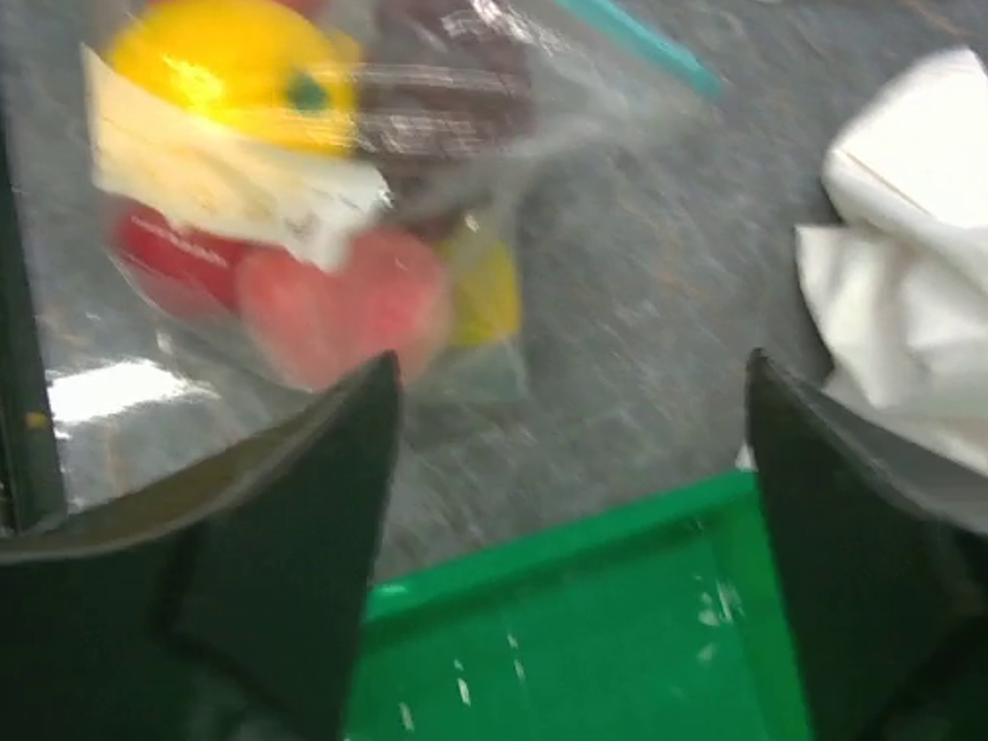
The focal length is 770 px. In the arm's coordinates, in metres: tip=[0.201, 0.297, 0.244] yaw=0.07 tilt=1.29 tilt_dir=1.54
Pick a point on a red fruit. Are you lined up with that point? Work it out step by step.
Red fruit: at (318, 324)
Spot straight below the gripper: (407, 509)
Gap right in the image ~ -0.049 m
Gap up in the image ~ 0.050 m
Image right, in the arm's axes = (cos(yaw), sin(yaw)) = (cos(0.07), sin(0.07)) = (0.998, 0.070)
Image up, in the arm's axes = (-sin(yaw), cos(yaw)) = (-0.070, 0.998)
Move = gap right * image right + gap up * image up = -0.049 * (0.998, 0.070) + 0.050 * (-0.070, 0.998) = (-0.052, 0.046) m
Goal = tip + move = (0.201, 0.297) + (-0.052, 0.046) = (0.149, 0.343) m
Length of the move = sqrt((-0.052)**2 + 0.046**2) = 0.069 m
Lined up (within 0.02 m)? 0.069 >= 0.02, so no
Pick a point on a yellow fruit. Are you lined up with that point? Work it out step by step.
Yellow fruit: at (230, 55)
Spot straight below the gripper: (407, 509)
Gap right in the image ~ -0.085 m
Gap up in the image ~ 0.115 m
Image right, in the arm's axes = (cos(yaw), sin(yaw)) = (cos(0.07), sin(0.07)) = (0.998, 0.070)
Image up, in the arm's axes = (-sin(yaw), cos(yaw)) = (-0.070, 0.998)
Move = gap right * image right + gap up * image up = -0.085 * (0.998, 0.070) + 0.115 * (-0.070, 0.998) = (-0.093, 0.109) m
Goal = tip + move = (0.201, 0.297) + (-0.093, 0.109) = (0.108, 0.406) m
Length of the move = sqrt((-0.093)**2 + 0.109**2) = 0.143 m
Lined up (within 0.02 m)? 0.143 >= 0.02, so no
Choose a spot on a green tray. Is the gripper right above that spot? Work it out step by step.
Green tray: at (632, 622)
Spot straight below the gripper: (407, 509)
Gap right in the image ~ 0.108 m
Gap up in the image ~ -0.049 m
Image right, in the arm's axes = (cos(yaw), sin(yaw)) = (cos(0.07), sin(0.07)) = (0.998, 0.070)
Image up, in the arm's axes = (-sin(yaw), cos(yaw)) = (-0.070, 0.998)
Move = gap right * image right + gap up * image up = 0.108 * (0.998, 0.070) + (-0.049) * (-0.070, 0.998) = (0.111, -0.041) m
Goal = tip + move = (0.201, 0.297) + (0.111, -0.041) = (0.312, 0.256) m
Length of the move = sqrt(0.111**2 + (-0.041)**2) = 0.118 m
Lined up (within 0.02 m)? 0.118 >= 0.02, so no
